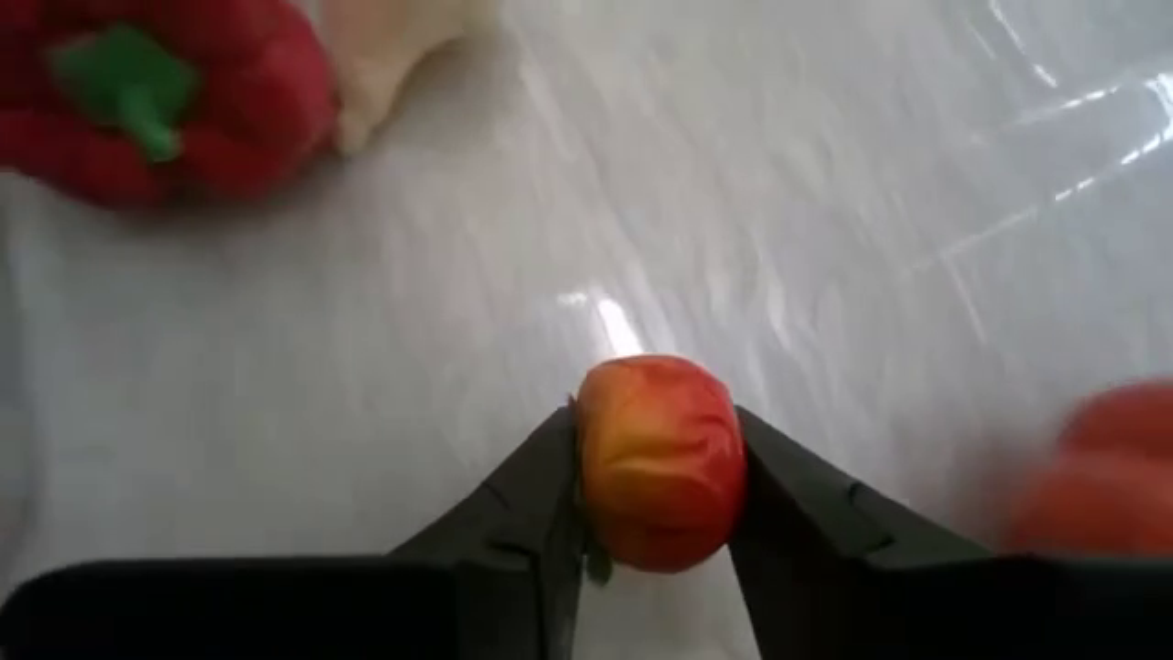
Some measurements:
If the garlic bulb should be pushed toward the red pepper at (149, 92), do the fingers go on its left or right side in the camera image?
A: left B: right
B: right
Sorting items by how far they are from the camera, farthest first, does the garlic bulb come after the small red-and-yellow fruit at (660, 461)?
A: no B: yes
A: no
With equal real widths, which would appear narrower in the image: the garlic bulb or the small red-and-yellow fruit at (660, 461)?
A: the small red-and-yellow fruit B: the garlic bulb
B: the garlic bulb
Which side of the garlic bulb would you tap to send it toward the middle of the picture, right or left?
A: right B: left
B: left
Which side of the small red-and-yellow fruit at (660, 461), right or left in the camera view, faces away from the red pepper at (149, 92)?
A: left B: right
B: right
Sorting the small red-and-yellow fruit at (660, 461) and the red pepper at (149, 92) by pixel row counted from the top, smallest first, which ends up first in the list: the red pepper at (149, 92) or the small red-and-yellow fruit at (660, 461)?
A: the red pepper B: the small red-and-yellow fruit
A: the red pepper
